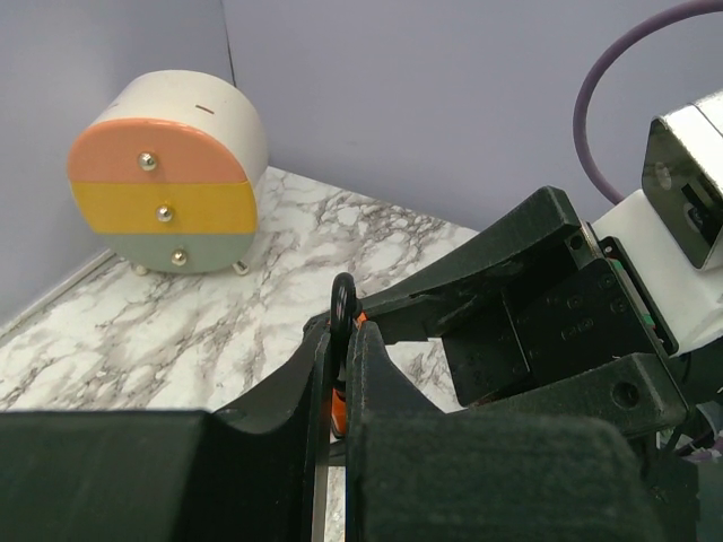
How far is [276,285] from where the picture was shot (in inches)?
26.48

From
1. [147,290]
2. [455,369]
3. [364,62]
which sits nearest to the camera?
[455,369]

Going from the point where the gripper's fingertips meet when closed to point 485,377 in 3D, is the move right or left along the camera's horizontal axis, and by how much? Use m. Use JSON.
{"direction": "right", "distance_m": 0.063}

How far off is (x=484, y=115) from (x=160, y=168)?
490 millimetres

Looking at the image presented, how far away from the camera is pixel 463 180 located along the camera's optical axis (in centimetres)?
79.7

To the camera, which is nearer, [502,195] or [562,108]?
[562,108]

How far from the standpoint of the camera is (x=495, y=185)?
778 mm

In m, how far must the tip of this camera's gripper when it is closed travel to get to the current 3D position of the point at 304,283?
0.54

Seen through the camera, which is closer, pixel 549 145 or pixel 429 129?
pixel 549 145

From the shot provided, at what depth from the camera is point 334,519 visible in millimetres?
103

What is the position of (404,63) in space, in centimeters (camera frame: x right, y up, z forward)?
(6.4, 34.5, 71.3)

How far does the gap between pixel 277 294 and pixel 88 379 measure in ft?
0.86

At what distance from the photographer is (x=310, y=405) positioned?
3.22 inches

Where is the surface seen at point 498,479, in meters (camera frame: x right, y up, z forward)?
(0.009, -0.014, 0.031)

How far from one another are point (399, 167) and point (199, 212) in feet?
1.32

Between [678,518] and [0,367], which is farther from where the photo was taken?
[0,367]

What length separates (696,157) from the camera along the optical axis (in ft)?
0.41

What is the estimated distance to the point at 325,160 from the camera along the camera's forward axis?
902 mm

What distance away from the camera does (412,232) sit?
0.78 m

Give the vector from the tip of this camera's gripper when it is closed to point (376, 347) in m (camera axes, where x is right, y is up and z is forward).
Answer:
(0.010, 0.000, -0.033)

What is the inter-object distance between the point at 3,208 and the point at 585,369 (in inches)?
26.71

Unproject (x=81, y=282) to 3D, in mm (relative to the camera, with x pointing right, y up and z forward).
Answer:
(-425, -9, 658)

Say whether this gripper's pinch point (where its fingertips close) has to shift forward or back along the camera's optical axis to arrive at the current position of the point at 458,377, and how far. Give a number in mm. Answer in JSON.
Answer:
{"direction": "forward", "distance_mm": 74}

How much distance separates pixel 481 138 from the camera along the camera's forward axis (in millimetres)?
735

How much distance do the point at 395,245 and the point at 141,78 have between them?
1.467ft

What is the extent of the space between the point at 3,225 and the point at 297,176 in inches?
19.03

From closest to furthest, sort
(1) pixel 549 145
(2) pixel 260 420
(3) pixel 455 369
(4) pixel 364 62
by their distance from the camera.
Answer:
1. (2) pixel 260 420
2. (3) pixel 455 369
3. (1) pixel 549 145
4. (4) pixel 364 62
